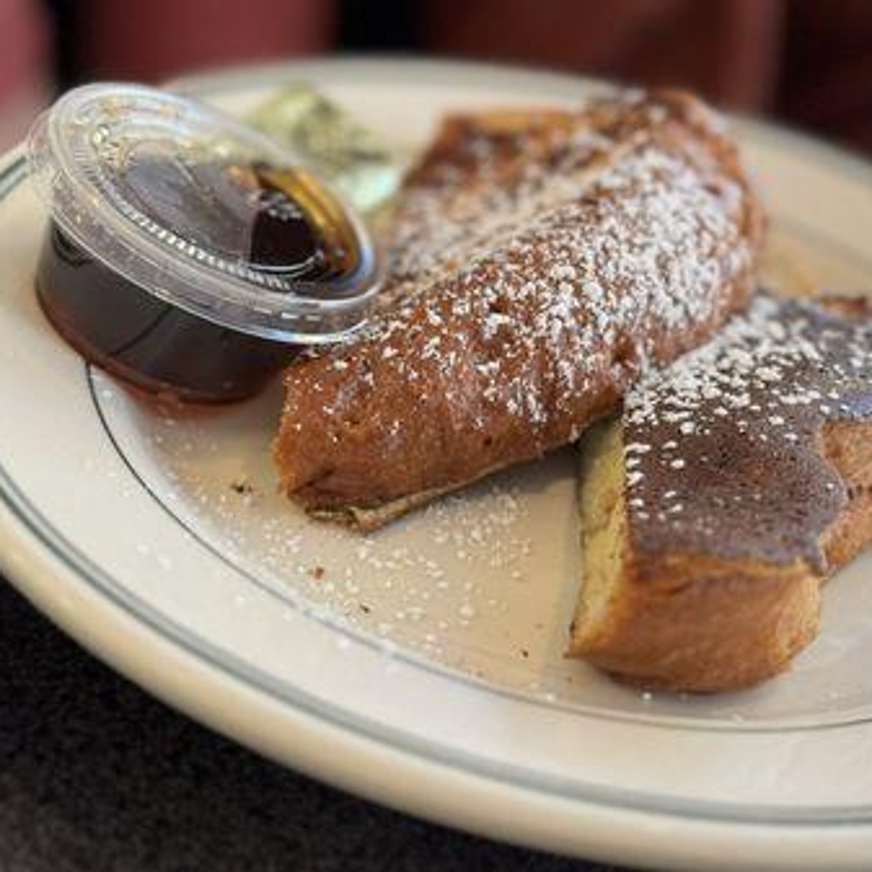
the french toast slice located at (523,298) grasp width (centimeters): 6
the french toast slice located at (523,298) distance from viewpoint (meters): 0.41
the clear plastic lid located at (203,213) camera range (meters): 0.40
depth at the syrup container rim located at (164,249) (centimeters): 39
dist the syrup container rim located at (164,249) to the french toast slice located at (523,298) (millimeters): 64
